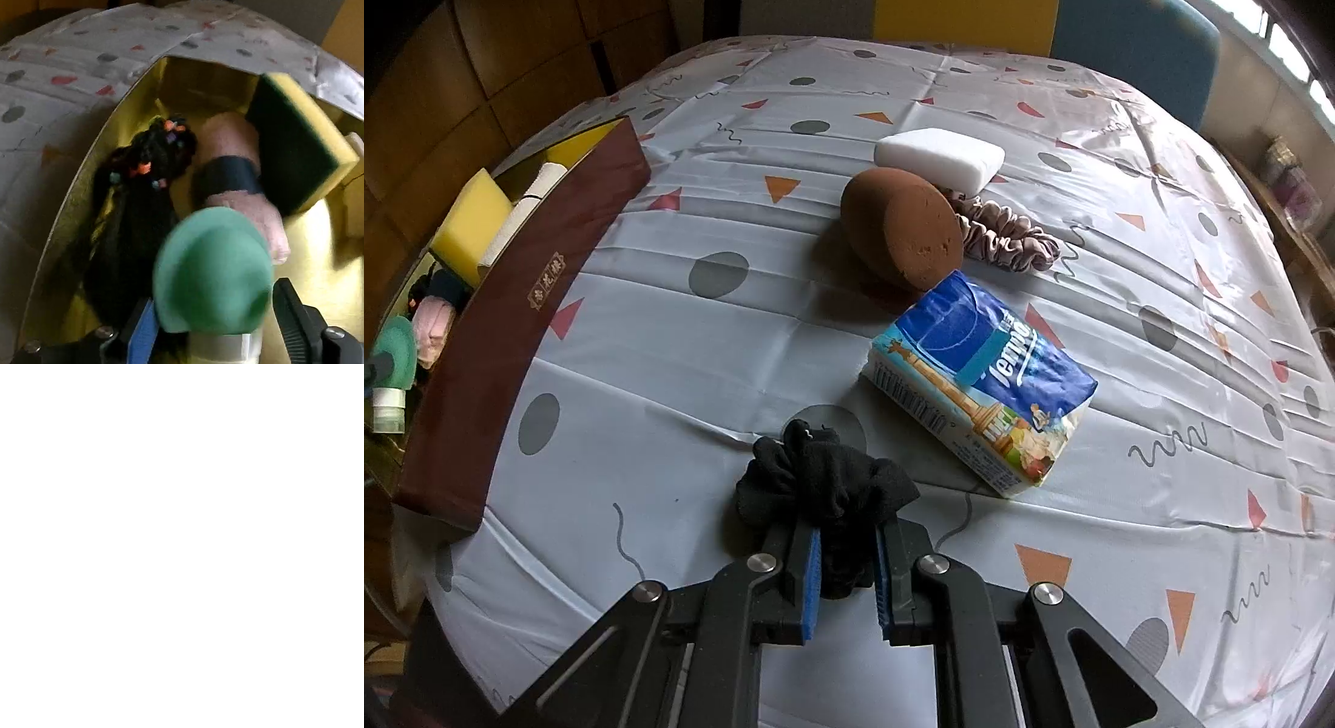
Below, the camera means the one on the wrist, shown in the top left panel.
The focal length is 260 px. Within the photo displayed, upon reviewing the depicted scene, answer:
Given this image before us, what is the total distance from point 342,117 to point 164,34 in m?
0.328

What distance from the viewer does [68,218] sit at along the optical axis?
121 millimetres

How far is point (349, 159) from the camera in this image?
14.2 centimetres

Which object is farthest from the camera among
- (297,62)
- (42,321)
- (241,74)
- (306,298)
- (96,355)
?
(297,62)

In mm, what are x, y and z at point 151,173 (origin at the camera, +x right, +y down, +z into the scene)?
(-20, -6, 163)

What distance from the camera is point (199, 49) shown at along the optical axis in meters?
0.377

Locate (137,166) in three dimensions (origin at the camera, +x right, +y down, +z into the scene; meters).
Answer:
(-0.028, -0.010, 0.157)

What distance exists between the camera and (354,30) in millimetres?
641

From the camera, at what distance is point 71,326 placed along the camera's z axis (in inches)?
4.76

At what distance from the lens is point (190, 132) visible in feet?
0.648

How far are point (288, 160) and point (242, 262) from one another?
0.110 metres

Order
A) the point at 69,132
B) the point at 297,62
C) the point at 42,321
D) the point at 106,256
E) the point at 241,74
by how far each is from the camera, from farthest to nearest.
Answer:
the point at 297,62 → the point at 241,74 → the point at 69,132 → the point at 106,256 → the point at 42,321

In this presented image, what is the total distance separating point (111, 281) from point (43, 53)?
1.217 feet

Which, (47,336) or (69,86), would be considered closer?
(47,336)

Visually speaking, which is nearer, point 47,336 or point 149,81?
point 47,336

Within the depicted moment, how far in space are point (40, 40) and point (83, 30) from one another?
0.080 metres

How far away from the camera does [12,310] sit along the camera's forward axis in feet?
0.393

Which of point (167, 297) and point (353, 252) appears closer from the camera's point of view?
point (167, 297)

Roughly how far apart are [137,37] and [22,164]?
301 millimetres

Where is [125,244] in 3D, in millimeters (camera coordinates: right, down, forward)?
(-31, 33, 133)

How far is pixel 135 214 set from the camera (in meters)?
0.144

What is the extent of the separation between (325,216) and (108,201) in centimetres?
18.3

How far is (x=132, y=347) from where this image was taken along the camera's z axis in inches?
2.72
